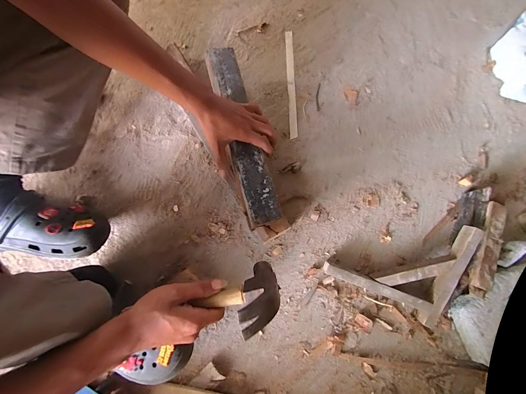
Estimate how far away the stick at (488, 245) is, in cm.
45.2
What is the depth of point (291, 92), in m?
0.58
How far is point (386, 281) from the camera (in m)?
0.44
